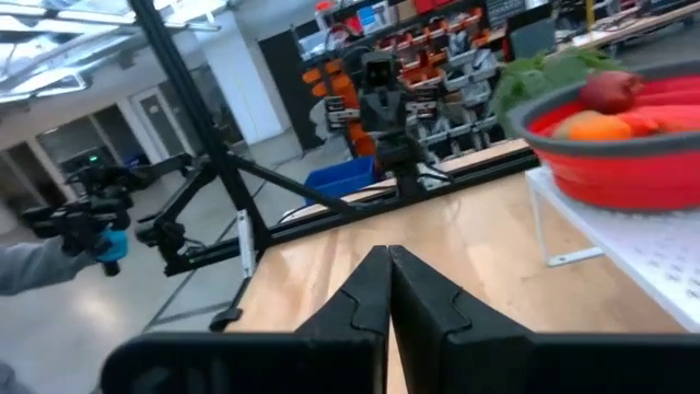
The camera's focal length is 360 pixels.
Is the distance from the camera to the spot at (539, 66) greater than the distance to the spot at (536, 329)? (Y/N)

Y

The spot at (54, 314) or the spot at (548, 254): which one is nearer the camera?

the spot at (548, 254)

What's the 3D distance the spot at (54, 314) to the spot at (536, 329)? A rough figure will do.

approx. 4.21 m

